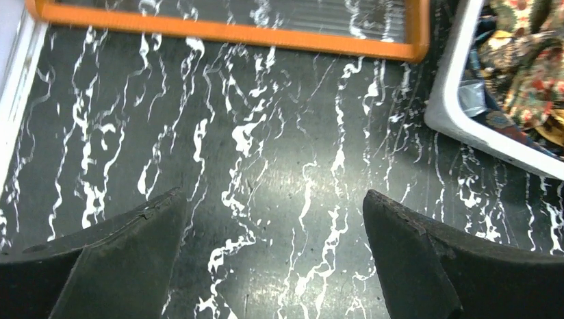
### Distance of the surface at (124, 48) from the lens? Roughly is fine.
Maybe 14 in.

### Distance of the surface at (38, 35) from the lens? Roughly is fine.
Maybe 14 in.

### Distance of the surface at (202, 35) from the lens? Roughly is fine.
Maybe 15 in.

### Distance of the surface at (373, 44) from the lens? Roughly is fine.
Maybe 15 in.

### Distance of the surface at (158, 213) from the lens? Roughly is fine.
Maybe 5 in.

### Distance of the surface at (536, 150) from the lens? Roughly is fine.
Maybe 13 in.

